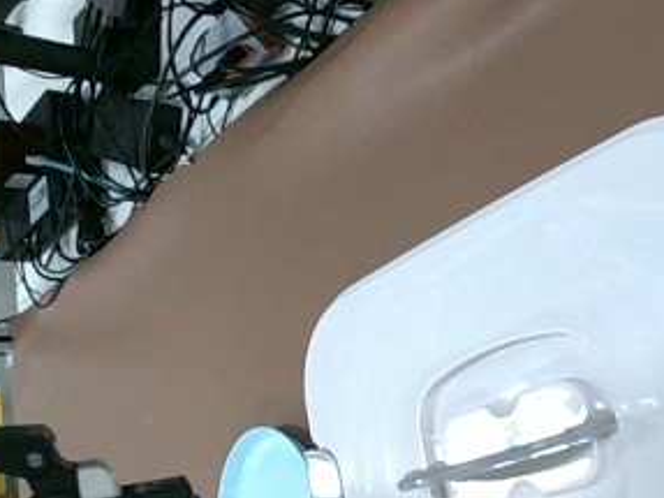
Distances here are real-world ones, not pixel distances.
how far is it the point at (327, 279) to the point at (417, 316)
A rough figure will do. 33 centimetres.
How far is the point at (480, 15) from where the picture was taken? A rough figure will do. 66 centimetres.
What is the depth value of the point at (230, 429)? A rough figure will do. 93 centimetres.
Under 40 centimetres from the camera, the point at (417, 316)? No.
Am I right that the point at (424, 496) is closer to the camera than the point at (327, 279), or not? Yes.
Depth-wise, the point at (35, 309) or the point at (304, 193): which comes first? The point at (304, 193).
